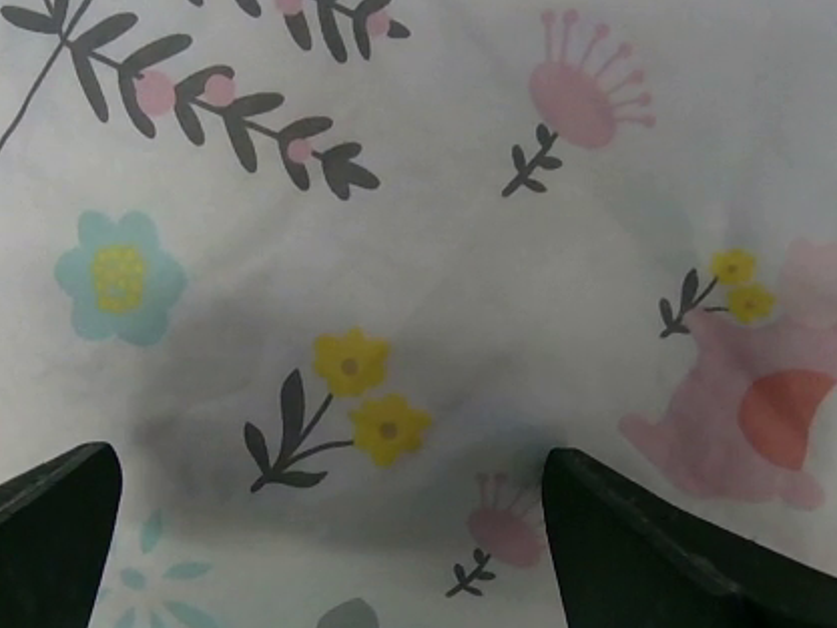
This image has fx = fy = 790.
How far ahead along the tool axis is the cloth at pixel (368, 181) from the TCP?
approximately 31 millimetres
